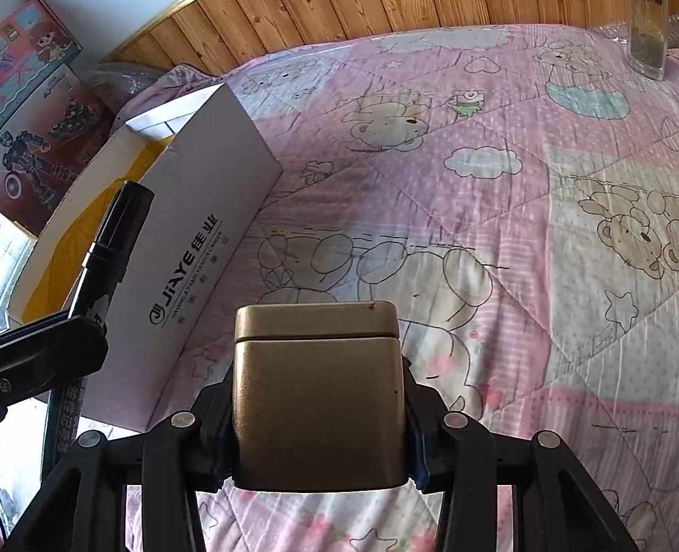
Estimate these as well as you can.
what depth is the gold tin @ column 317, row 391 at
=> Close to 78 millimetres.
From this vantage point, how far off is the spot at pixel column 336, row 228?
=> The spot at pixel column 336, row 228 sits about 274 millimetres away.
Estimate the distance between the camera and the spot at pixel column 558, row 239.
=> Depth: 197 millimetres.
